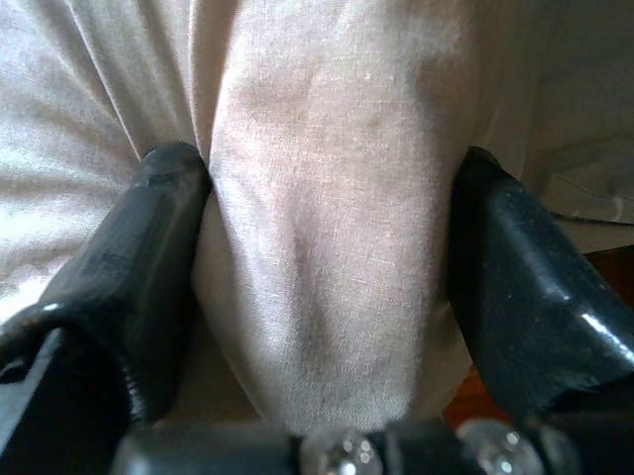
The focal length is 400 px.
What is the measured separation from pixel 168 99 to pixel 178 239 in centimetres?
3.7

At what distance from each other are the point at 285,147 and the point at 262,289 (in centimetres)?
2.5

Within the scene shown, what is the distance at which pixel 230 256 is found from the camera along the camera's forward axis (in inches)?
2.71

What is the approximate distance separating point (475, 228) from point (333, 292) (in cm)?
2.6

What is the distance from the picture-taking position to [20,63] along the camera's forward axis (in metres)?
0.08

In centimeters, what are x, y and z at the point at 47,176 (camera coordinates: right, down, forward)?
(-5.8, -1.2, 8.7)

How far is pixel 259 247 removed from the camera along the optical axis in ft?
0.22

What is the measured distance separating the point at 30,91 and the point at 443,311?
0.311 ft

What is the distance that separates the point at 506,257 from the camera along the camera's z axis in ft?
0.20

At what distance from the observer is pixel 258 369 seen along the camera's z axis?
2.70 inches

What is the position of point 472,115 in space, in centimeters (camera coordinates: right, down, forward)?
(2.7, -2.0, 6.8)

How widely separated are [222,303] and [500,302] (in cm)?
4.5

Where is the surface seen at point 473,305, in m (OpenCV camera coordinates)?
(0.027, 0.012, 0.066)

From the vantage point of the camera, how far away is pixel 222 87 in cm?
7.5

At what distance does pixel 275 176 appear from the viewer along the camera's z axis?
69 millimetres

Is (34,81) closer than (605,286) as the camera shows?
No

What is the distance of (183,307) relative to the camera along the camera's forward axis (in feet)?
0.20

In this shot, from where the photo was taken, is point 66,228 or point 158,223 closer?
point 158,223

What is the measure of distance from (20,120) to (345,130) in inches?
2.78

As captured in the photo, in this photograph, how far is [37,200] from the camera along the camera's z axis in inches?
3.42
